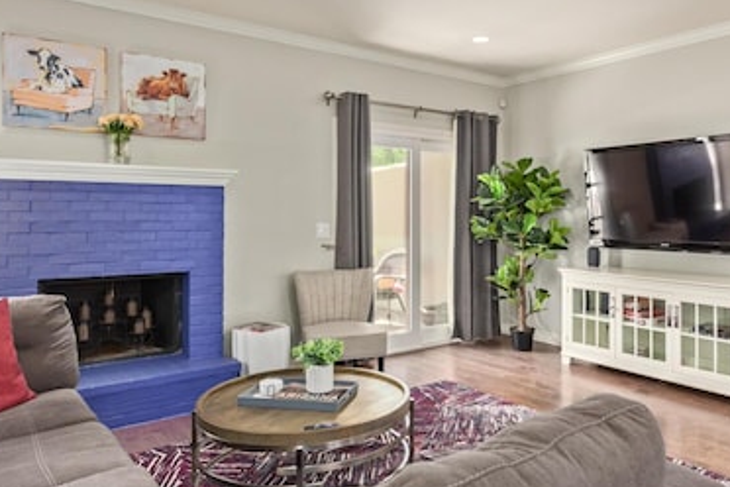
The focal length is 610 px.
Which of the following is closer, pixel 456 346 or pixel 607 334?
pixel 607 334

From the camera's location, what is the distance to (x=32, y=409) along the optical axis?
256cm

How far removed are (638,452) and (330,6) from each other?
12.0ft

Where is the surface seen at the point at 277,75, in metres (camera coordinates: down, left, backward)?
(-1.32, 0.67, -4.78)

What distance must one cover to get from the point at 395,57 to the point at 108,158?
252 centimetres

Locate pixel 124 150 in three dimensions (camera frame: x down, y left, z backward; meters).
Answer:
(-0.62, 1.55, -4.10)

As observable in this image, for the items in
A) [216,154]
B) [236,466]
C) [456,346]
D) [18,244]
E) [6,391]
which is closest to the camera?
[6,391]

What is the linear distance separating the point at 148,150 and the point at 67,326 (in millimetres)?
1647

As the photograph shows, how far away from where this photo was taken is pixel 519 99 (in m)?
6.00

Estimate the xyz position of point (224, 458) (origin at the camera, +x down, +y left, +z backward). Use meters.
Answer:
(1.09, 0.71, -3.27)

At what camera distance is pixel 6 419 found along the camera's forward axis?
2.46m

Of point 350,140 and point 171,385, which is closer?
point 171,385

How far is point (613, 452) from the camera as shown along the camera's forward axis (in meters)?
1.06

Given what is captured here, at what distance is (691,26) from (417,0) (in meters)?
2.10

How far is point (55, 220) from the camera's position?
3861mm

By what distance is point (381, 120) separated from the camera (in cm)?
540

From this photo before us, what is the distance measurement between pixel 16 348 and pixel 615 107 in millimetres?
4587

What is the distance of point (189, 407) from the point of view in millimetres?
4011

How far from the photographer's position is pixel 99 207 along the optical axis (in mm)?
4002

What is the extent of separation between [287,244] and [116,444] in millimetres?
2694

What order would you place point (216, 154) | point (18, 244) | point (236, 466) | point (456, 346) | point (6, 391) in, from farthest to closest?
1. point (456, 346)
2. point (216, 154)
3. point (18, 244)
4. point (236, 466)
5. point (6, 391)

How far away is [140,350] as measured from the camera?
439cm
